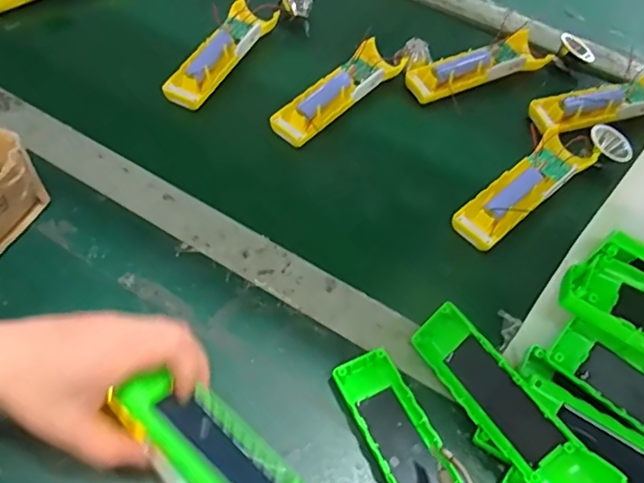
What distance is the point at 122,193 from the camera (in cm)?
47.6

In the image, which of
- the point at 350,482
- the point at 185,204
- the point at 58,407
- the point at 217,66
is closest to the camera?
the point at 58,407

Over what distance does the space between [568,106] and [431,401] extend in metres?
0.34

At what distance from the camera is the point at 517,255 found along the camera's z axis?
21.83 inches

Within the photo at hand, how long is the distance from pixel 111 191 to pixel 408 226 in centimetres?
28.9

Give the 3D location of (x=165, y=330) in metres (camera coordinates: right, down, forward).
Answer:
(-0.091, 0.052, 0.318)

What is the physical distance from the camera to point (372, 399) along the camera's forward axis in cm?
39.0

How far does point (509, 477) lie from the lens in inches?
14.05

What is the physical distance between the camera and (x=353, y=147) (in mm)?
539

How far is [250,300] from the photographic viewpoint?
1.411ft

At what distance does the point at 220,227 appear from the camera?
46.6 cm

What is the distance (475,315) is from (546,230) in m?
0.11

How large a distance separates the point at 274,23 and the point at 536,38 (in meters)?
0.30

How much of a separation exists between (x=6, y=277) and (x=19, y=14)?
36.3 cm

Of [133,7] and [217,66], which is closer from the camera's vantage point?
[217,66]

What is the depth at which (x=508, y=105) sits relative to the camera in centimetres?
59.9

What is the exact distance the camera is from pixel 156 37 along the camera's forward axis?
0.74 m

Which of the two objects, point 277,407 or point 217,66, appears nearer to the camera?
point 277,407

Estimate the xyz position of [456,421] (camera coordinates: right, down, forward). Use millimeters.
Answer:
(95, 127, 388)

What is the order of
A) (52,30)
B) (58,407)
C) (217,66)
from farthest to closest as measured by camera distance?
(52,30) → (217,66) → (58,407)

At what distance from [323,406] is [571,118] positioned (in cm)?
39.1

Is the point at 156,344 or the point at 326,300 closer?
the point at 156,344

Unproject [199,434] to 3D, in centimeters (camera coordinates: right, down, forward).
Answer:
(-7.1, 11.3, 31.8)
